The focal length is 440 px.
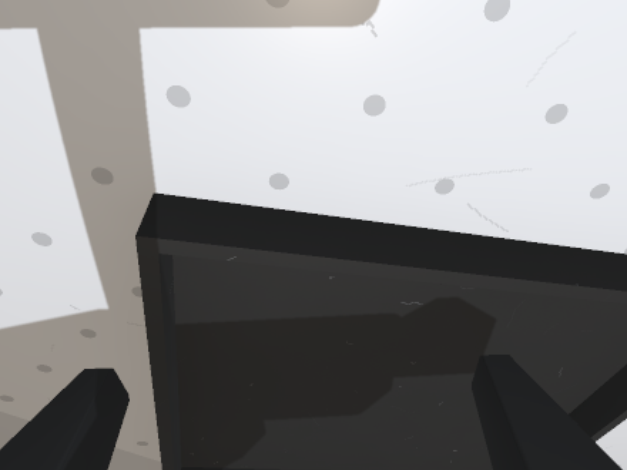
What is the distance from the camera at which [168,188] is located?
0.105m

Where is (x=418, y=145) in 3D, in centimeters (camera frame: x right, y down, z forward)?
(2.4, -2.0, 9.9)

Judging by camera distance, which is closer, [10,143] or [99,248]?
[10,143]

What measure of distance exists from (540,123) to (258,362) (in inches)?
4.35

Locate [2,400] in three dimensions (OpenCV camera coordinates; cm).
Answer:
(-11.5, 6.1, 16.8)

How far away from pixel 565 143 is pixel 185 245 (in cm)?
8.8

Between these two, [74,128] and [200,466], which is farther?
[200,466]

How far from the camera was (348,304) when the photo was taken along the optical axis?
13.0 cm

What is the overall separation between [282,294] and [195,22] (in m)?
0.073

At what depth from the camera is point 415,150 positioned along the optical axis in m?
0.099

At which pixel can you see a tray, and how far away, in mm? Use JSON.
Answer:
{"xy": [381, 348], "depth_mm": 146}

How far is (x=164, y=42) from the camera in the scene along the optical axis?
8.3cm

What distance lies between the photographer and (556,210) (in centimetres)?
11.2

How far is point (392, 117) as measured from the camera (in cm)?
9.4

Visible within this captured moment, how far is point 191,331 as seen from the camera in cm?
13.7

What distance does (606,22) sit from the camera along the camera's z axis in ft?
0.267

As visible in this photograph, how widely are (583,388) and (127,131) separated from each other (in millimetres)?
181
